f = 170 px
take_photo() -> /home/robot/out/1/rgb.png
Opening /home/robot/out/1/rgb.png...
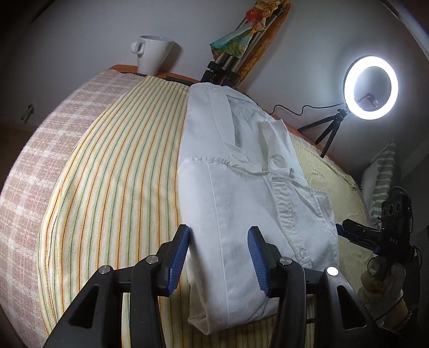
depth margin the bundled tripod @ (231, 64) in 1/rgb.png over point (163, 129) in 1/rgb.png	9.8 cm
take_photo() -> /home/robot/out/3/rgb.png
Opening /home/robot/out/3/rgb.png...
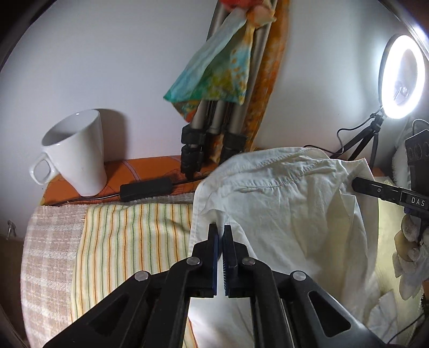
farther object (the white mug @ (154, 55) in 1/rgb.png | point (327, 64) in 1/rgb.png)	Point (327, 64) in 1/rgb.png
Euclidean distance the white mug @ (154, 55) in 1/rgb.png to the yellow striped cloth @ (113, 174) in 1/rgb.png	29.7 cm
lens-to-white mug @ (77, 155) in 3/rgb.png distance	12.7 cm
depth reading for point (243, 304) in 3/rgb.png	11.2 cm
